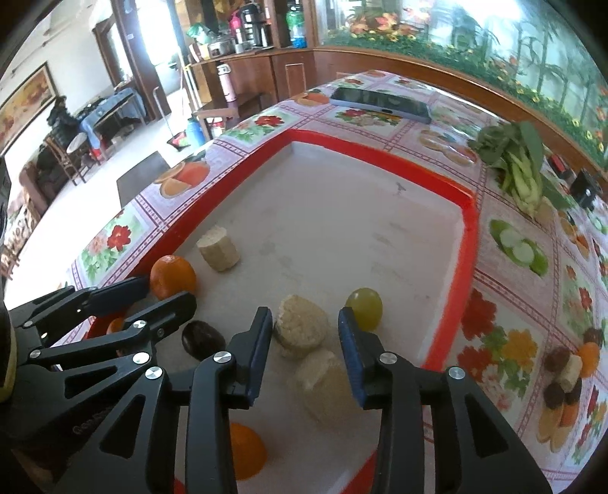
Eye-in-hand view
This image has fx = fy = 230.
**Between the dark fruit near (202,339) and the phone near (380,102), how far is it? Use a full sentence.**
Taking depth into account, the phone near (380,102) and the dark fruit near (202,339) are 38.7 centimeters apart.

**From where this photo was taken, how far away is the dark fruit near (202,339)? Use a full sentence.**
In this image, the depth of the dark fruit near (202,339) is roughly 12.1 centimeters.

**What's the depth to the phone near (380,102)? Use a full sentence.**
The phone near (380,102) has a depth from the camera of 30.1 centimeters.

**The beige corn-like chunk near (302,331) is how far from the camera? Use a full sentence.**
The beige corn-like chunk near (302,331) has a depth from the camera of 10.2 centimeters.

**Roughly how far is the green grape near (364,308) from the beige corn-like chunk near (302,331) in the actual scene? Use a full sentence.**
The beige corn-like chunk near (302,331) lies at a distance from the green grape near (364,308) of about 4.0 centimeters.

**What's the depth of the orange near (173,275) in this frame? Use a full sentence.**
In camera coordinates, the orange near (173,275) has a depth of 13.8 centimeters.

